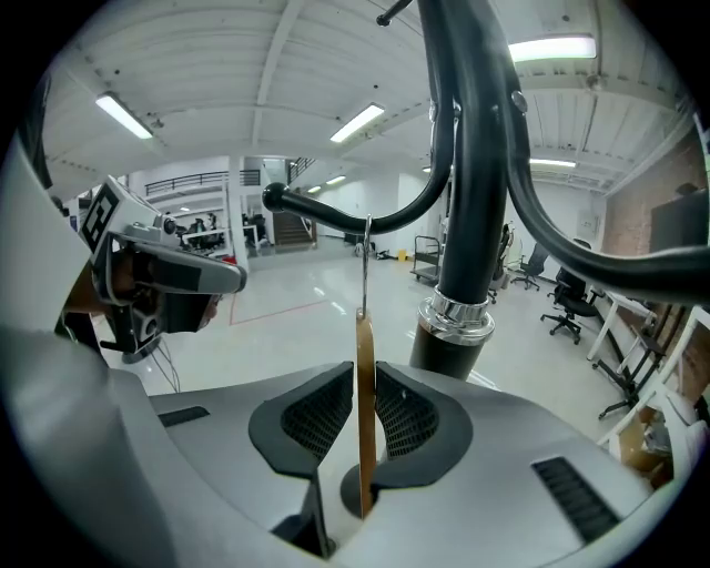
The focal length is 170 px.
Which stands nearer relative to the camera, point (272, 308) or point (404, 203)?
point (272, 308)

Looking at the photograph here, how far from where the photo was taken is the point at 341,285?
9.102ft

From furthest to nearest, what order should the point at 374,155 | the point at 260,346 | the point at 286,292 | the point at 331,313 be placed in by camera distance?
the point at 374,155 > the point at 286,292 > the point at 331,313 > the point at 260,346

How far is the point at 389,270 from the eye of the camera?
3662mm

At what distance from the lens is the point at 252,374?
104.0cm

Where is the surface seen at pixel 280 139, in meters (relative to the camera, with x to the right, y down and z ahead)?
(-1.770, -3.029, 2.672)

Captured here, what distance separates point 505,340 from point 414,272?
175.6cm

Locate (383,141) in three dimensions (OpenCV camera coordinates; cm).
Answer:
(42.2, -299.0, 291.7)

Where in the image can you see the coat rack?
(472, 168)

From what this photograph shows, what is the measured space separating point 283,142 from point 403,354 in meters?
4.563

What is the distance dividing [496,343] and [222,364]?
8.434 feet

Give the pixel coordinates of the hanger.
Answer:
[365, 367]

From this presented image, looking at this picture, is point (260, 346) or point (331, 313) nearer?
point (260, 346)

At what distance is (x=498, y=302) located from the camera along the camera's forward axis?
220.5cm

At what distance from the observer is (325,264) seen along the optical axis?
13.068ft

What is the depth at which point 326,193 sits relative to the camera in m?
5.984

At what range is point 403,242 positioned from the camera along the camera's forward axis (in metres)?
4.514

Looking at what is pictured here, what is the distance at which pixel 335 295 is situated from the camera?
2398 millimetres

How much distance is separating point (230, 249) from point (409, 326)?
3337mm
